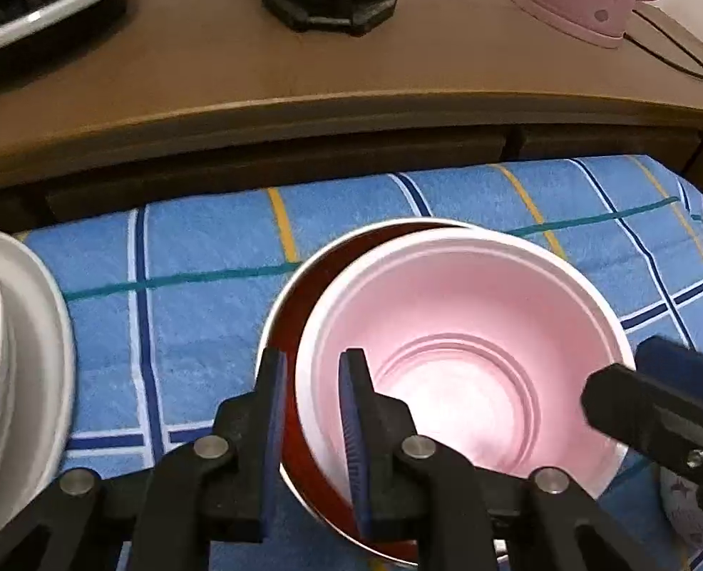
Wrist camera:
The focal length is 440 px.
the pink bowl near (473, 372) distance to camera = 17.7 cm
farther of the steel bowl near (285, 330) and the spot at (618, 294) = the spot at (618, 294)
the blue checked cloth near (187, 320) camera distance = 19.4 cm
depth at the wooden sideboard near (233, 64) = 24.1 cm
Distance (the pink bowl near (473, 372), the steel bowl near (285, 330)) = 8.3 cm
